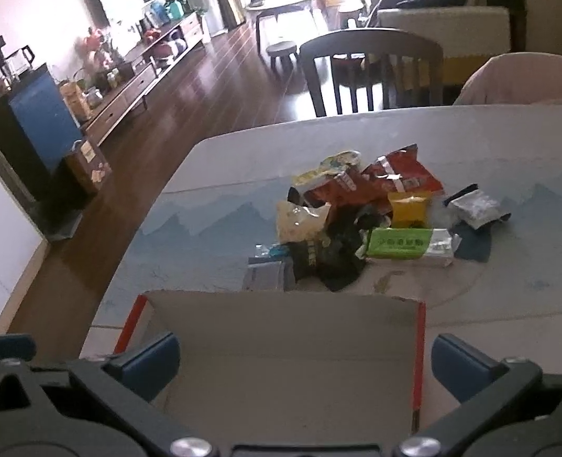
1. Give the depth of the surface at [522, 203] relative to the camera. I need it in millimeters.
Maybe 470 mm.
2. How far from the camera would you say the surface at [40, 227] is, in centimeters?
It's roughly 201.8 cm from the lens.
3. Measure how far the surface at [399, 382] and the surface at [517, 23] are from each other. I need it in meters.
roughly 2.138 m
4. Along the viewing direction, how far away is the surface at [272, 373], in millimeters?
Roughly 395 mm.
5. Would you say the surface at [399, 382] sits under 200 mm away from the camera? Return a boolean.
false
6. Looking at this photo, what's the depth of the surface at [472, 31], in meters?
Looks like 1.660 m.
